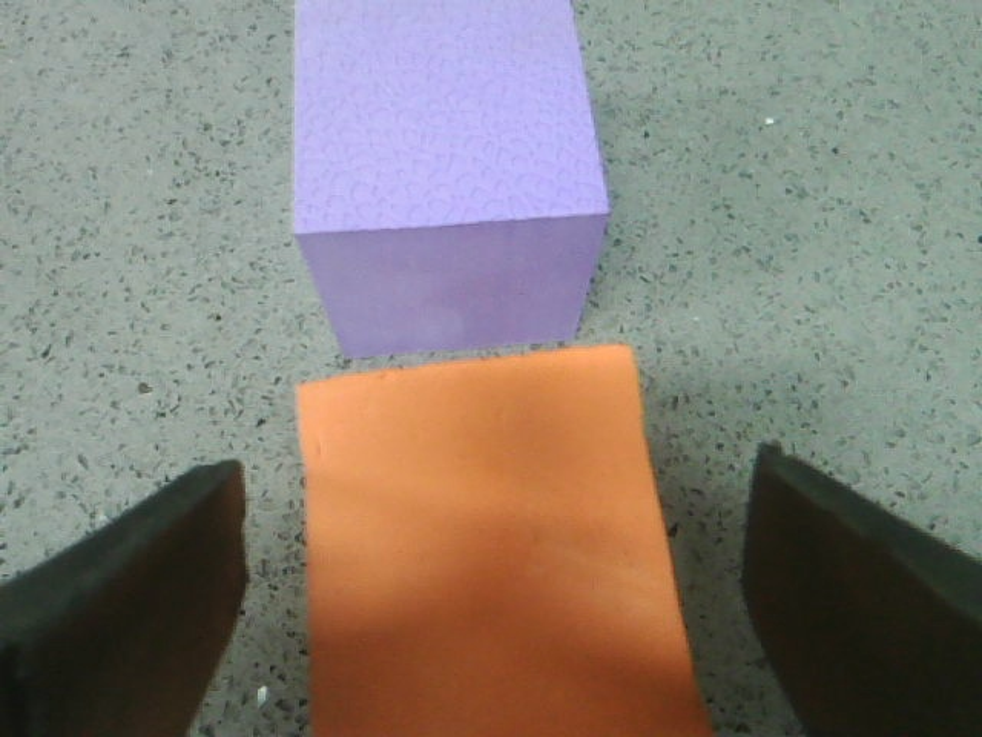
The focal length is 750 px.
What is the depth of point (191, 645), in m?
0.087
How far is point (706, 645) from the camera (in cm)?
16.6
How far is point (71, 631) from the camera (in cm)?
6.6
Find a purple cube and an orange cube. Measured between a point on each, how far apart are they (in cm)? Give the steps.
Purple cube: pixel (445, 171), depth ≈ 14.6 cm
Orange cube: pixel (491, 536), depth ≈ 11.7 cm
Gap across the image ≈ 6.4 cm
Depth gap = 14.6 − 11.7 = 2.9 cm
Straight-line distance = √(gap across the image² + depth gap²) = √(6.4² + 2.9²) = 7.0 cm
